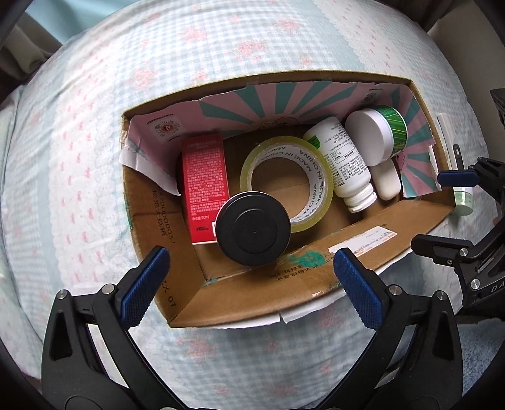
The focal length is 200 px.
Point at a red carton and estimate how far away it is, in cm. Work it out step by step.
Position in the image: (204, 168)
Edge pixels: (184, 191), (228, 186)
Apparent size = √((228 − 184)² + (191 − 186)²) = 44 px
True size ≈ 4.2 cm
Depth = focal length × true size ÷ apparent size = 200 × 4.2 ÷ 44 = 19.1 cm
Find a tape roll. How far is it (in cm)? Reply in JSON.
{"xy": [293, 148], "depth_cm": 19.9}
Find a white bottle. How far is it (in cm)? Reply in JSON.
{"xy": [327, 136], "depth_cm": 18.7}
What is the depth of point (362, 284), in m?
0.074
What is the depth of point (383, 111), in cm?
17.5
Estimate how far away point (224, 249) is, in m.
0.124
